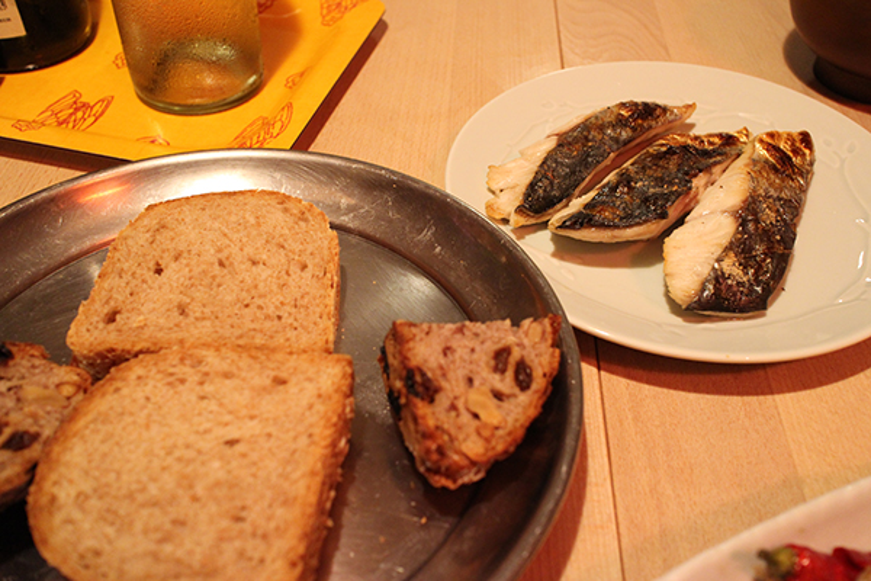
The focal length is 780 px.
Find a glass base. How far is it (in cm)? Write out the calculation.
Position in the image: (202, 103)
Opposite edges: (142, 102), (256, 93)
Size in pixels = √((256 − 142)² + (102 − 93)²) = 114 px
Real size ≈ 5.9 cm
Depth = focal length × real size / size in pixels = 780 × 5.9 / 114 = 40.4 cm
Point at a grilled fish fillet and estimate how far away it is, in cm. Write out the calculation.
Position in the image: (572, 159)
Opposite edges: (487, 209), (694, 103)
Size in pixels = √((694 − 487)² + (209 − 103)²) = 233 px
Real size ≈ 10.9 cm
Depth = focal length × real size / size in pixels = 780 × 10.9 / 233 = 36.5 cm
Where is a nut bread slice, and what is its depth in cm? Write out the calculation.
Position in the image: (212, 281)
Opposite edges: (79, 310), (337, 252)
Size in pixels = √((337 − 79)² + (310 − 252)²) = 264 px
Real size ≈ 10.1 cm
Depth = focal length × real size / size in pixels = 780 × 10.1 / 264 = 29.8 cm
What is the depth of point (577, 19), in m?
0.533
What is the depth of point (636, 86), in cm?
43.9
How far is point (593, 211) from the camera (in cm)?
33.0
